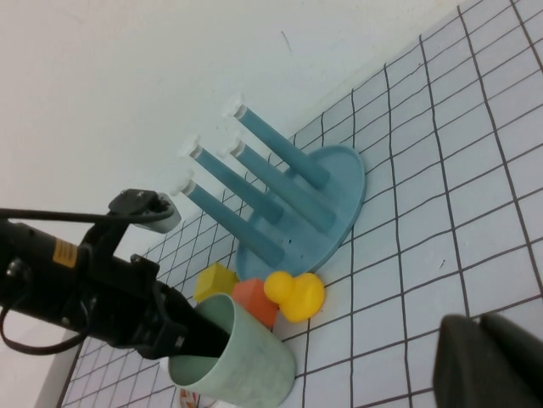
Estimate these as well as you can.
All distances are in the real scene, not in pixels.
The spot at column 344, row 203 and the spot at column 317, row 305 sit about 11.1 centimetres from each other.
A straight line from the spot at column 336, row 143 to the spot at column 447, row 379 would be 50.5 centimetres long.
The distance separating the spot at column 127, row 355 and the spot at column 494, row 297 is roughly 51.0 centimetres.
